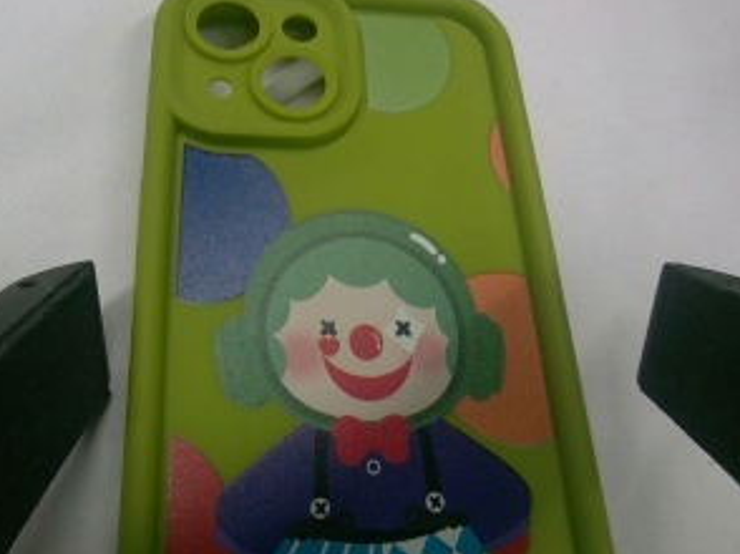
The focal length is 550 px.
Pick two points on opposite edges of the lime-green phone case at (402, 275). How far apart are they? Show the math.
True size ≈ 7.5 cm
Opposite edges: (139, 275), (557, 275)
Size in pixels = 557 - 139 = 418 px
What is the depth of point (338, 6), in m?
0.113
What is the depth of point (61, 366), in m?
0.072
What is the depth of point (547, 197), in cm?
12.1
